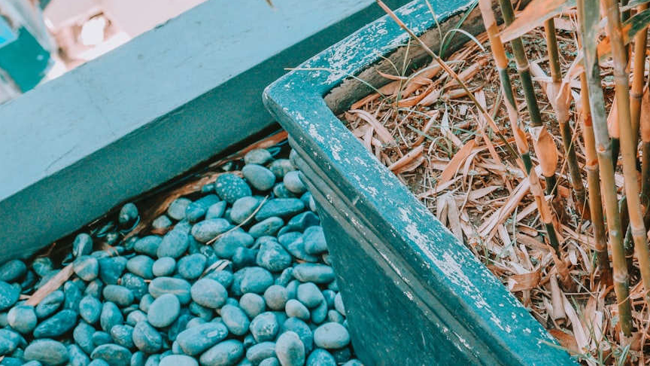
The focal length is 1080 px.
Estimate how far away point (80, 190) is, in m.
1.372
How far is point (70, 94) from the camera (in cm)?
140.9
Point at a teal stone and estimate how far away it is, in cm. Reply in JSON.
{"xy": [201, 337], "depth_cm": 126.6}
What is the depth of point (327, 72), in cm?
107.2
